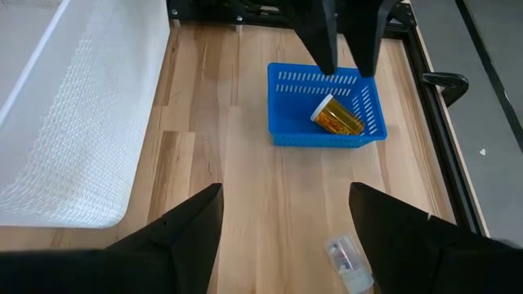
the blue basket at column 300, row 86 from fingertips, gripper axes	1.5 inches to the right, 0.1 inches up, 12.3 inches forward
